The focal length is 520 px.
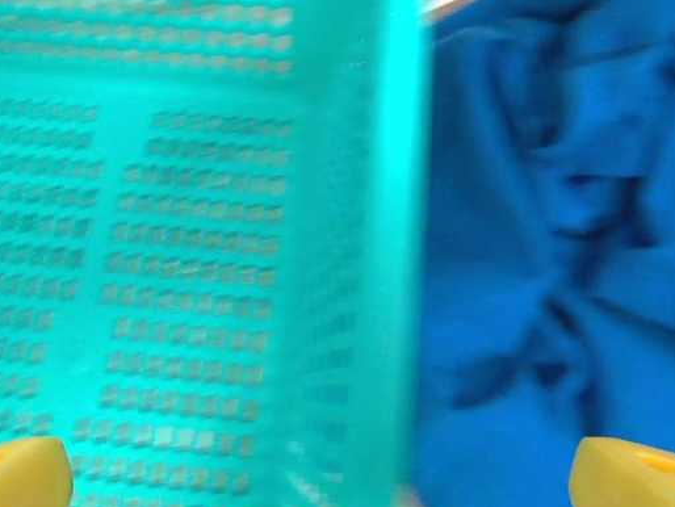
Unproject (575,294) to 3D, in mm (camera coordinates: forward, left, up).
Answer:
(206, -94, -16)

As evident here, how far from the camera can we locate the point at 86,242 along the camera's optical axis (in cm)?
24.2

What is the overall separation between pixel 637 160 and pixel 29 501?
23.0 cm

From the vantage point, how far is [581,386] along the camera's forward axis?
0.653 ft

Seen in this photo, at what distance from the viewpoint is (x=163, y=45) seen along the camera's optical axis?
252 millimetres

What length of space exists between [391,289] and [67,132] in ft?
0.684

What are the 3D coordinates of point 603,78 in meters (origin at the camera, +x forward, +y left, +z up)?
(0.206, -0.103, 0.068)

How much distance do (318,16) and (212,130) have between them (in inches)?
2.99

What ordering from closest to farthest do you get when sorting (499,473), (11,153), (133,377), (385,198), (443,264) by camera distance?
(385,198), (499,473), (443,264), (133,377), (11,153)

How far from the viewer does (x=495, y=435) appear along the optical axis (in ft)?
0.582

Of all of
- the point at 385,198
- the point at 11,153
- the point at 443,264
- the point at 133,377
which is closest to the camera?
the point at 385,198

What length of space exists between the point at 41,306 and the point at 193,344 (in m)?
0.075

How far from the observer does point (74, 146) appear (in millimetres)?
255

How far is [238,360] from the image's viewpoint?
0.230 metres

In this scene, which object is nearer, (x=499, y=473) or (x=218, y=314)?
(x=499, y=473)

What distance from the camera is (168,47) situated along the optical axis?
252 millimetres

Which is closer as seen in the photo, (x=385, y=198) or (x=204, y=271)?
(x=385, y=198)

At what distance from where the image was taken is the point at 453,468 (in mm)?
184

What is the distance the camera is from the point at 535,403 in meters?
0.185

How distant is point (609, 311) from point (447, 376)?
7.1cm

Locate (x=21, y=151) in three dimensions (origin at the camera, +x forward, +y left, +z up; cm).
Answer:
(25.4, 16.0, 5.2)

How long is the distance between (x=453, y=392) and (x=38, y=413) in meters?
0.180

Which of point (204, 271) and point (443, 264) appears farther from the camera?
point (204, 271)
